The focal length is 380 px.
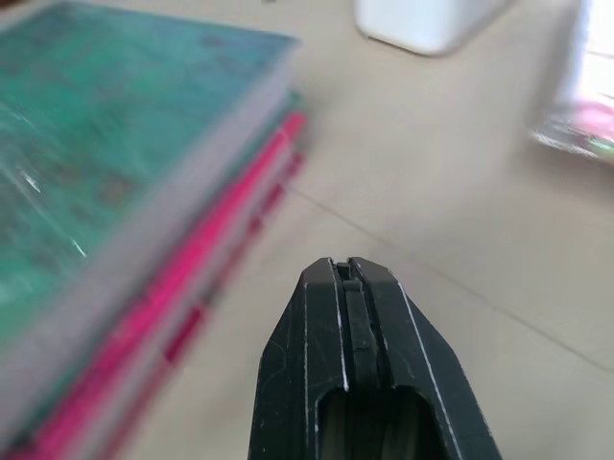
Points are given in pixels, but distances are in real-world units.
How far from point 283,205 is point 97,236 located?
0.312ft

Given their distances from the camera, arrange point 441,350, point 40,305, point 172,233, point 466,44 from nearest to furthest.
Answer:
point 441,350 → point 40,305 → point 172,233 → point 466,44

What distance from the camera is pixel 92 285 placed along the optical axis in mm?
126

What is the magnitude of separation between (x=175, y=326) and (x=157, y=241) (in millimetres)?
36

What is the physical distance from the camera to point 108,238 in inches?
5.02

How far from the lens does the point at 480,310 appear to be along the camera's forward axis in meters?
0.15

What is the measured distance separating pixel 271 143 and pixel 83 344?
4.82 inches

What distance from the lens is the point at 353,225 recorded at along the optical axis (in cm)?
18.7

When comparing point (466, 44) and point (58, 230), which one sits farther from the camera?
point (466, 44)

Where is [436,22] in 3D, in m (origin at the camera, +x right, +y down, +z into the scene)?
(0.088, -0.136, 0.245)

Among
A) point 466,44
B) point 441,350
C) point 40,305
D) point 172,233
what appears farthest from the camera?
point 466,44

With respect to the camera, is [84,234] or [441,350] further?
[84,234]

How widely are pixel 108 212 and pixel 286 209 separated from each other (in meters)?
0.09

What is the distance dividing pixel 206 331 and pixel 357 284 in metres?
0.10

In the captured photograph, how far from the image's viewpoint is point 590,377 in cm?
13.1

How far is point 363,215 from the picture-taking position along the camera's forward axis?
0.19 m

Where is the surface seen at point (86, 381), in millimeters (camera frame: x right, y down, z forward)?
(-74, 52, 128)

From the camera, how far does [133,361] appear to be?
140 millimetres

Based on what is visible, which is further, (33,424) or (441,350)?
(33,424)

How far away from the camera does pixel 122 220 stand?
131mm

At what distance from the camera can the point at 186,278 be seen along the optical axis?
0.15 m

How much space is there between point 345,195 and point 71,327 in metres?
0.13

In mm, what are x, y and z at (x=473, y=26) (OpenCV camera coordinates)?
(124, -149, 272)
